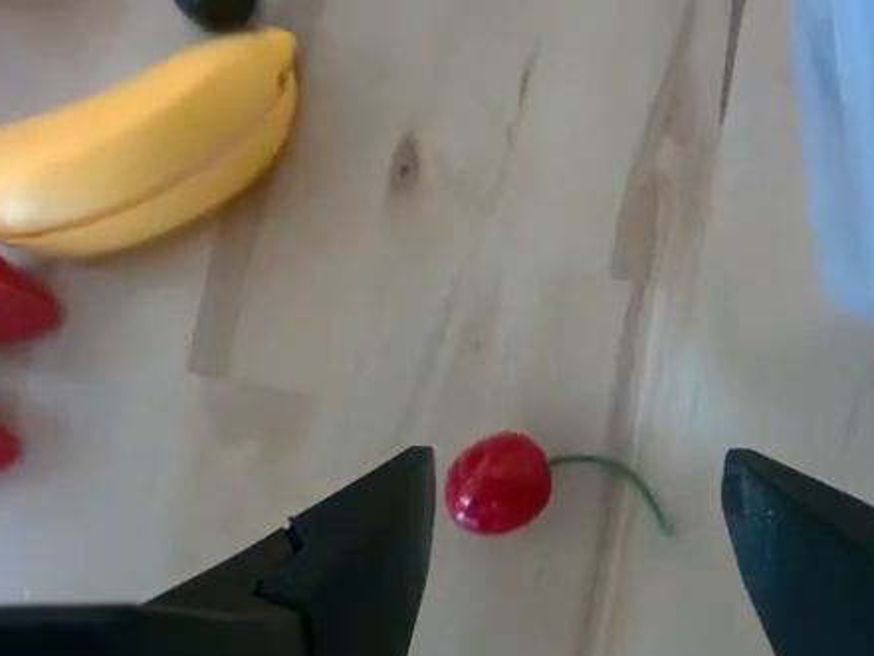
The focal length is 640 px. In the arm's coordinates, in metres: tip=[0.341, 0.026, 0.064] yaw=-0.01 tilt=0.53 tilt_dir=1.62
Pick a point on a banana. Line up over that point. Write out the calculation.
Banana: pixel (84, 179)
Going straight down, the gripper lands at: (570, 476)
Error right in the image: about -0.115 m
Error up in the image: about 0.069 m
Image right, in the arm's axes = (cos(yaw), sin(yaw)) = (cos(-0.01), sin(-0.01)) = (1.000, -0.010)
Image up, in the arm's axes = (-sin(yaw), cos(yaw)) = (0.010, 1.000)
Move = error right * image right + error up * image up = -0.115 * (1.000, -0.010) + 0.069 * (0.010, 1.000) = (-0.114, 0.070) m
Goal = tip + move = (0.341, 0.026) + (-0.114, 0.070) = (0.227, 0.096) m
Length of the move = sqrt((-0.114)^2 + 0.070^2) = 0.134 m
Already lined up (within 0.02 m)? 0.134 >= 0.02, so no
